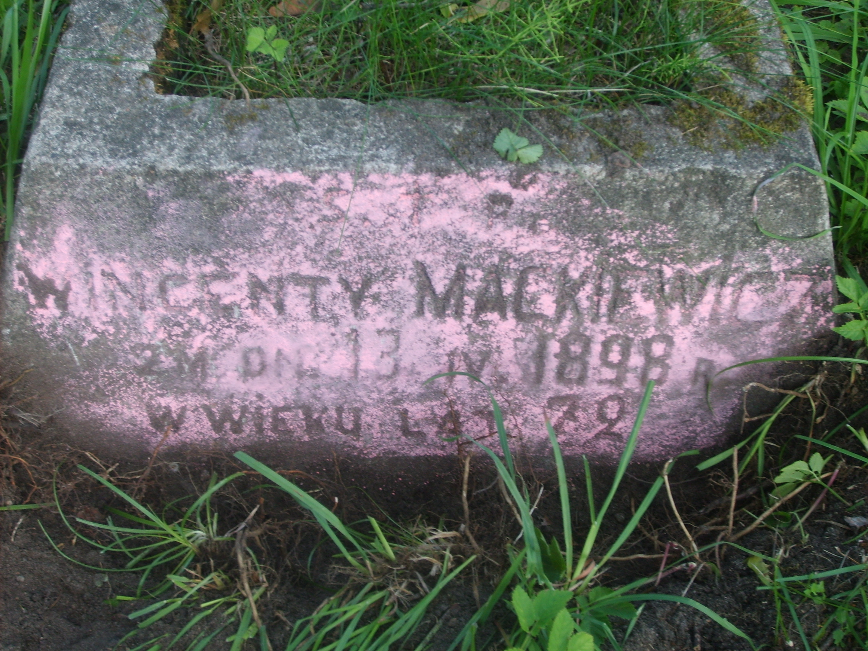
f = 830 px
By my estimate, the dry brown twig at <773, 509> is 66.1 cm from the camera.
The estimated distance from the small green plant at <799, 475> to the dry brown twig at <773, 509> is 3.6 cm.
Between the carved letter at <444, 298> and pixel <323, 161>, the distance is 14.7 cm.
